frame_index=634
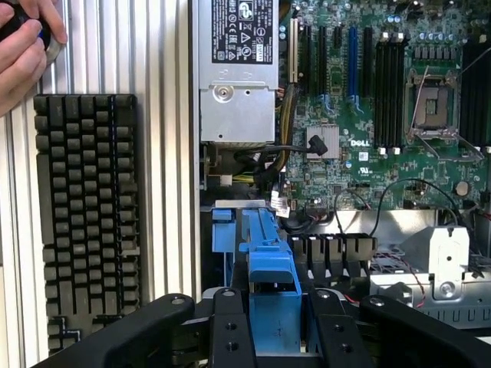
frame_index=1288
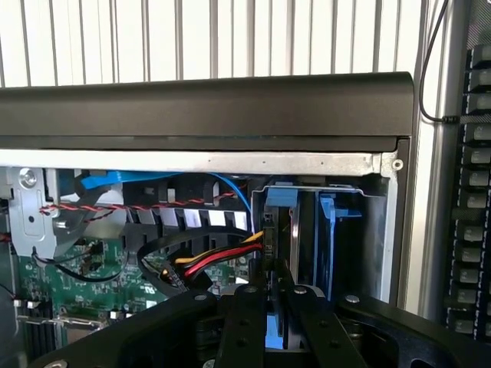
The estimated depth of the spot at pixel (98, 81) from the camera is 357 mm.
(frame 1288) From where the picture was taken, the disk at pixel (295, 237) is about 175 mm away.
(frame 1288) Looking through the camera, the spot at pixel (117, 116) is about 163 mm away.
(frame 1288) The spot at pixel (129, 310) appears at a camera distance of 361 mm.
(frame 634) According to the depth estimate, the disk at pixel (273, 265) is 120 mm from the camera.
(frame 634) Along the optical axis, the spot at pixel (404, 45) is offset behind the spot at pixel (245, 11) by 154 mm.
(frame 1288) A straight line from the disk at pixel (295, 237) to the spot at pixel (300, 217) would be 26 mm long.
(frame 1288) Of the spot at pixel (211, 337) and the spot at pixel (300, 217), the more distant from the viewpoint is the spot at pixel (300, 217).
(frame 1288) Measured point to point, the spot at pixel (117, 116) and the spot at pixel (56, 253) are 182 mm apart.
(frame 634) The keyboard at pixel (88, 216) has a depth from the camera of 380 mm.
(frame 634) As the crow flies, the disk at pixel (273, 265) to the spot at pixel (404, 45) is 410 mm.
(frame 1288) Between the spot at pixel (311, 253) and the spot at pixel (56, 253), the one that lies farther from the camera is the spot at pixel (56, 253).
